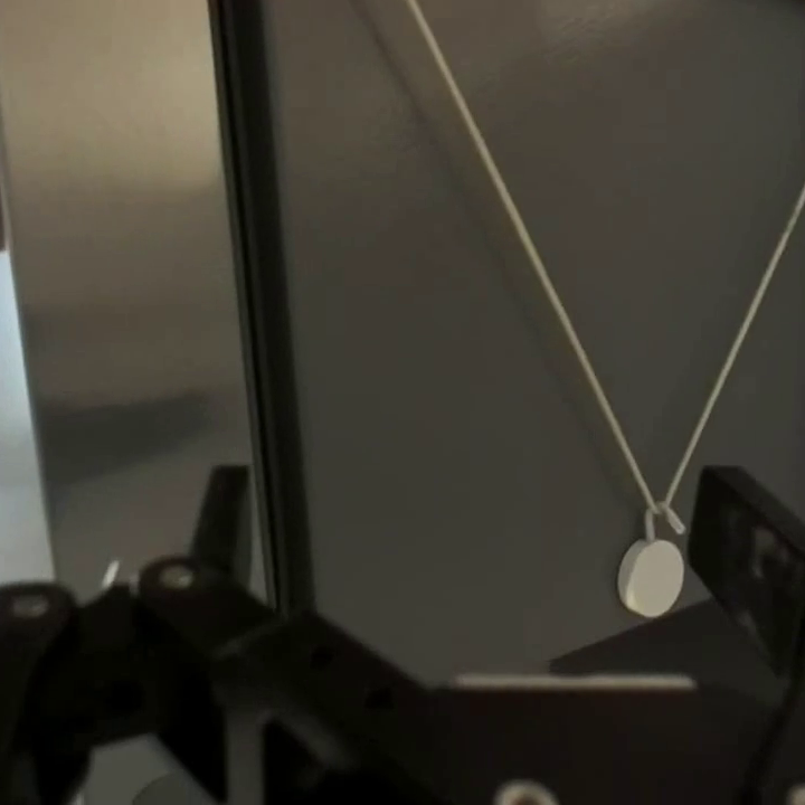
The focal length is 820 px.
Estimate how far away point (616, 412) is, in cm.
33.5
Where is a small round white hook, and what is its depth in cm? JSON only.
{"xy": [650, 577], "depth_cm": 34.1}
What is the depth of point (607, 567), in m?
0.34
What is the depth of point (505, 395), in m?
0.31
